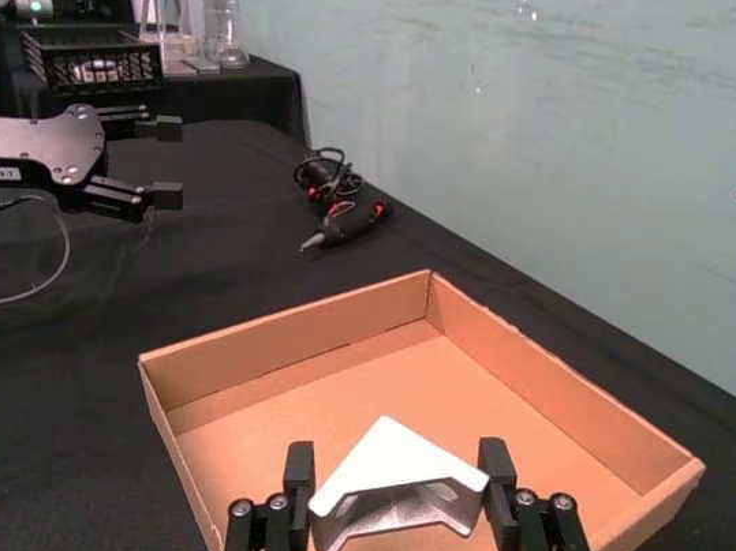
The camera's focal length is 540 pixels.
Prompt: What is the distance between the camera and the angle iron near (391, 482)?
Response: Approximately 146 mm.

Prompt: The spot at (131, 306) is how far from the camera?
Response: I'd say 393 mm.

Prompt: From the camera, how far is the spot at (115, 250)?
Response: The depth is 463 mm.

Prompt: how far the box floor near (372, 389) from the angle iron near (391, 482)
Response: About 189 mm apart.

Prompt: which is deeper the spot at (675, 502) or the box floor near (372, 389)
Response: The box floor near (372, 389).

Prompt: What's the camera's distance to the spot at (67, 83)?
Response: The spot at (67, 83) sits about 988 mm away.

